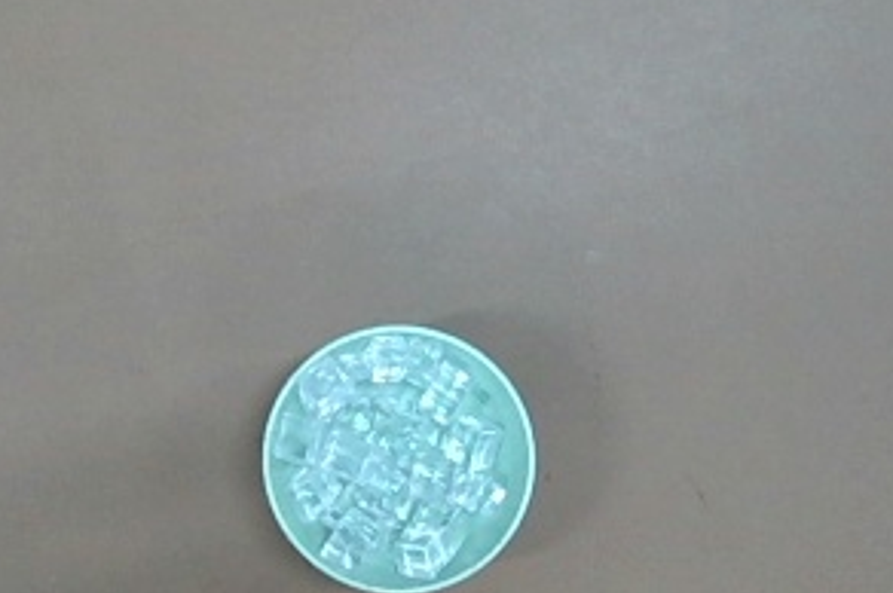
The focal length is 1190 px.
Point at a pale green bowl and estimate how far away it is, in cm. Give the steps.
Pixel: (402, 463)
Endpoints: (264, 460), (536, 460)
Span in pixels = 536 - 264 = 272 px
Physical span ~ 13.5 cm
Distance from the camera = focal length * physical span / span in pixels = 1190 * 13.5 / 272 = 59.1 cm
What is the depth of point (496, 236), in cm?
62.5
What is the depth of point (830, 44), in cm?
61.0
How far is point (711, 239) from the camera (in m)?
0.62
